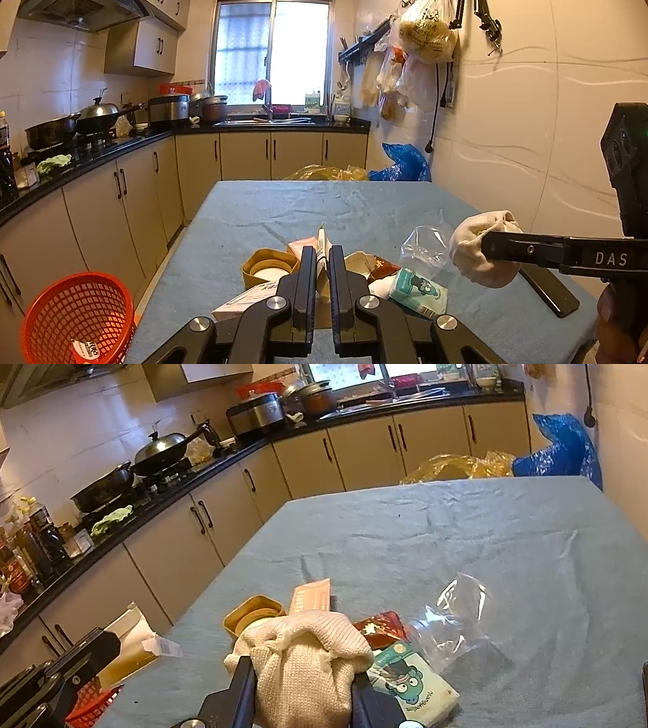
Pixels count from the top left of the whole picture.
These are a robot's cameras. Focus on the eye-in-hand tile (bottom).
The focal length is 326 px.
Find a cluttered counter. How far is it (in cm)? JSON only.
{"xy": [54, 555], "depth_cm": 90.3}
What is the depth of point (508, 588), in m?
0.313
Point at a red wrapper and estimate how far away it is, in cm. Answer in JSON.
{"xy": [380, 632], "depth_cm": 28.6}
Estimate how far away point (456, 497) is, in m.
0.530
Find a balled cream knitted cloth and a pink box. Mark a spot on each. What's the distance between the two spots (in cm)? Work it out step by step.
Balled cream knitted cloth: pixel (304, 698), depth ~ 10.2 cm
Pink box: pixel (311, 595), depth ~ 38.1 cm
Difference across the image ~ 2.7 cm
Depth difference = 38.1 - 10.2 = 27.9 cm
Total distance = sqrt(difference across the image**2 + depth difference**2) = sqrt(2.7**2 + 27.9**2) = 28.0 cm
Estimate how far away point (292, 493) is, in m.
1.976
